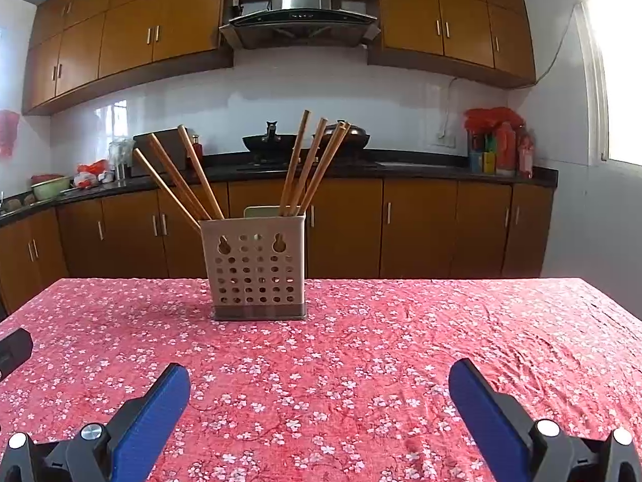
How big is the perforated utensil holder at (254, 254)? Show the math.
Physical size: about 15.6 cm
Opposite edges: (252, 207), (254, 319)
Size in the image = sqrt((254 - 252)^2 + (319 - 207)^2) = 112 px
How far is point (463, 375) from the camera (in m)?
0.10
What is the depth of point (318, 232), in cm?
156.0
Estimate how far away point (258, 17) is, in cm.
121.7
